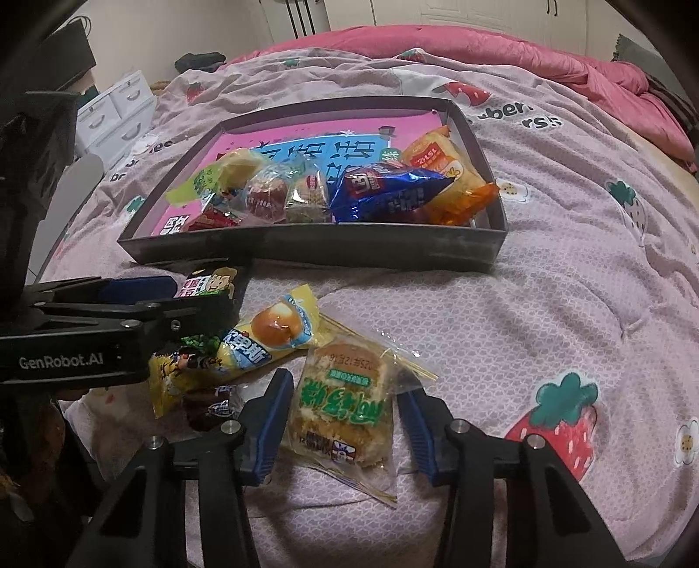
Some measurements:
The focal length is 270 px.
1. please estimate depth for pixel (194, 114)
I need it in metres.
It's roughly 0.370 metres from the lens.
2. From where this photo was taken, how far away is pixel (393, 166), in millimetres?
It's 147 millimetres away.
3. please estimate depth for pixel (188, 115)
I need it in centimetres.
38.5 centimetres.
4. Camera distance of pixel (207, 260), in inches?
It's about 6.9 inches away.
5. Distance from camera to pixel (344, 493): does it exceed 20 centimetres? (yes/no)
No
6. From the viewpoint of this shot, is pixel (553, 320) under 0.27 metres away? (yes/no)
Yes
